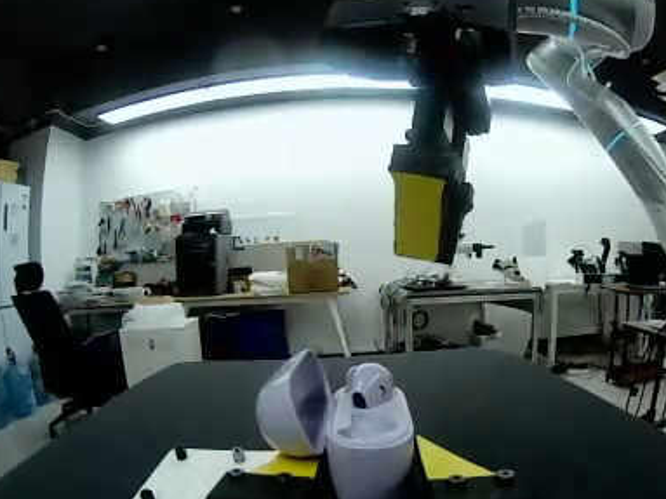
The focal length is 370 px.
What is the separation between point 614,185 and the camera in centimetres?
298.1

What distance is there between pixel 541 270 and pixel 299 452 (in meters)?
2.85

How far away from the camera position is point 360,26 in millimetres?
173

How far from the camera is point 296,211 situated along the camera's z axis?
10.305 ft

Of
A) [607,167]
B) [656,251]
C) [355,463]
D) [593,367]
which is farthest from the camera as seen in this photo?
[607,167]

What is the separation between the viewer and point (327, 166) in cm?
316.4

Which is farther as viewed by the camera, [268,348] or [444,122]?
[268,348]

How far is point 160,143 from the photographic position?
3293mm

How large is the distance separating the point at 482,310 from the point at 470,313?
116 mm

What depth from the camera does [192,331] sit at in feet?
7.27

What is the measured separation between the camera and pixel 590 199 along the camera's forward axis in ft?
9.79

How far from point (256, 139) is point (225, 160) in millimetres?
339

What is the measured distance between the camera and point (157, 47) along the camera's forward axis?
8.963ft

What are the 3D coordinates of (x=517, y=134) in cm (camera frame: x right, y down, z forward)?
(171.4, -116.2, 309.5)

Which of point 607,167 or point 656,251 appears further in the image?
point 607,167

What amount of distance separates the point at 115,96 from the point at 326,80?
2.07m

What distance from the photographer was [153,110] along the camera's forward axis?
2.98 m

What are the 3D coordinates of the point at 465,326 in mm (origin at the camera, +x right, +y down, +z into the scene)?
(1154, 657, 3018)

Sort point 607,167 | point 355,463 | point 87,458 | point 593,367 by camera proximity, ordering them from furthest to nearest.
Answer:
point 607,167
point 593,367
point 87,458
point 355,463

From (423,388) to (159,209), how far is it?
3.30m

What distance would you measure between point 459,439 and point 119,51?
12.471 feet

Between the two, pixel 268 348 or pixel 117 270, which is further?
pixel 117 270

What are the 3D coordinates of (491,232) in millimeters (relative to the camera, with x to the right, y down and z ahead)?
(1376, -181, 3018)
